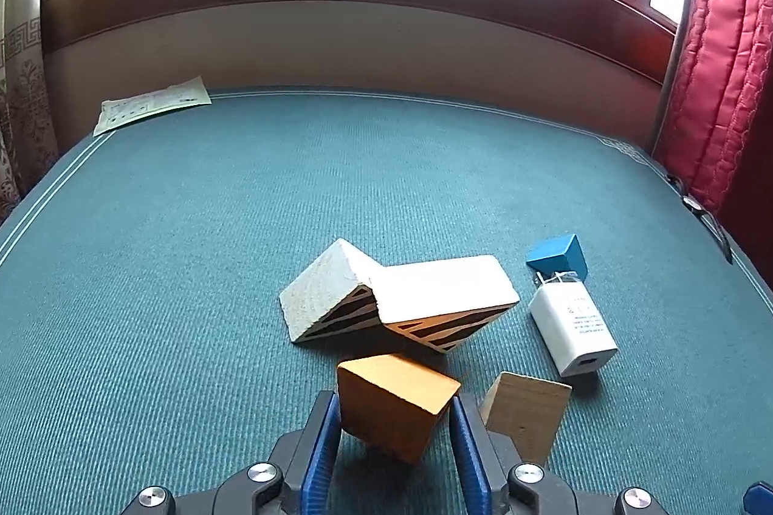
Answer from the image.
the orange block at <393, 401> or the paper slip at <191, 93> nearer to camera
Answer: Looks like the orange block.
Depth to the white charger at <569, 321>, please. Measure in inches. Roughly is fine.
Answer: Its depth is about 6 in.
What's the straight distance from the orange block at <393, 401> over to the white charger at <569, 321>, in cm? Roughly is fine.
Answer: Just about 10 cm.
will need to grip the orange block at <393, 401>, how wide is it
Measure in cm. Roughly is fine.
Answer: About 3 cm, judging by the image.
